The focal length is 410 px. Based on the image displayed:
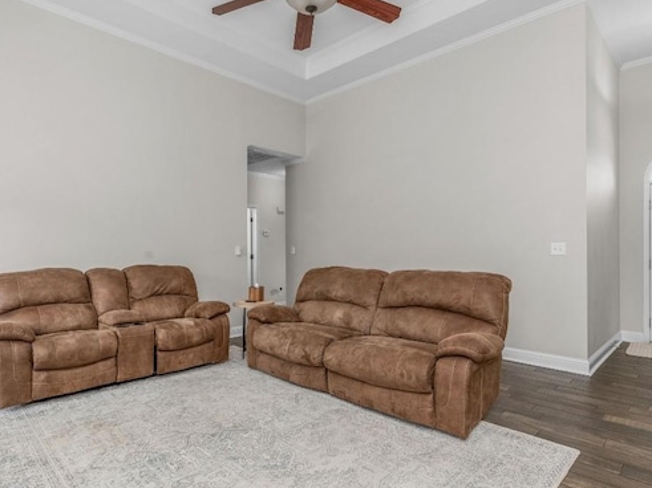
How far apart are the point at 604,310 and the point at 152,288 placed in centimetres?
480

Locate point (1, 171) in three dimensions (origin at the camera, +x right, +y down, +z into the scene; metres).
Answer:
(-2.91, -0.65, 3.52)

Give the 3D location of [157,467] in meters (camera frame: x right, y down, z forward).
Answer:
(-0.89, 1.18, 2.07)

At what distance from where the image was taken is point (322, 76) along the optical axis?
218 inches

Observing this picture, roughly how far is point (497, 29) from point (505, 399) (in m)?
3.66

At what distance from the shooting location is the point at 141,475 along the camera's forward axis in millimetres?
1994

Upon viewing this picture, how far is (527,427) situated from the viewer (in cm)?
268

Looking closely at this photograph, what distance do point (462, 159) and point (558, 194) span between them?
106cm

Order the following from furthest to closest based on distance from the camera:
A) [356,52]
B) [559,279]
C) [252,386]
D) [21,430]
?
[356,52] > [559,279] > [252,386] > [21,430]

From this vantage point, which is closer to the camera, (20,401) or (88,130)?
(20,401)

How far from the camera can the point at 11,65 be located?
3.60 meters

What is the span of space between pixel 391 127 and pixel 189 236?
291 centimetres

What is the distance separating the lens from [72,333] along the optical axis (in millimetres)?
3164

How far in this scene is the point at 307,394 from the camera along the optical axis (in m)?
3.19

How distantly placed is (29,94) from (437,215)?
14.3 feet

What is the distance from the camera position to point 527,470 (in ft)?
7.05

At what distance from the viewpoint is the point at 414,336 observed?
3262mm

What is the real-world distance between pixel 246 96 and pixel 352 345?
3988 millimetres

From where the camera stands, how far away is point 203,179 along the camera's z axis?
201 inches

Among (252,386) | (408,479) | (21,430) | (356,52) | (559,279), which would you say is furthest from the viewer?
(356,52)

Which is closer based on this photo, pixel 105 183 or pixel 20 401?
pixel 20 401

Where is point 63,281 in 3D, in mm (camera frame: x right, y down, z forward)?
(-2371, 342, 3535)
